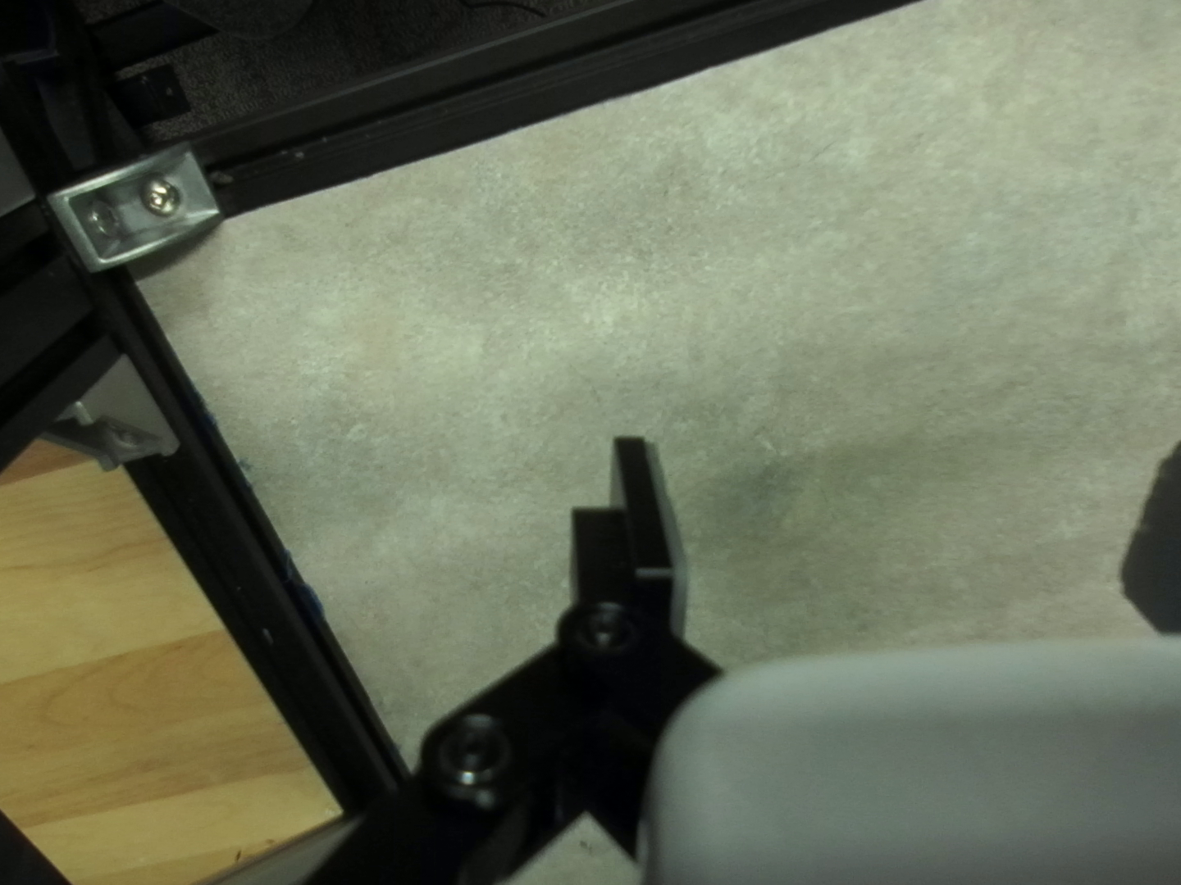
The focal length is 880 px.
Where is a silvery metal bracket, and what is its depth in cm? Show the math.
Location: (131, 206)
Edge pixels: (68, 236), (207, 179)
Apparent span = sqrt((207 - 68)^2 + (236 - 179)^2) = 150 px
Real span: about 3.5 cm
Depth = focal length * real span / apparent span = 880 * 3.5 / 150 = 20.5 cm
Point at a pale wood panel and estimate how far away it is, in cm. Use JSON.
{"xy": [116, 657], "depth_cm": 29.9}
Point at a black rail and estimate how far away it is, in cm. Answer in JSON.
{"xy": [562, 83], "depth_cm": 20.9}
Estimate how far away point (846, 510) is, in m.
0.274
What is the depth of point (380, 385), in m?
0.247
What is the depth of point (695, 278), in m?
0.233
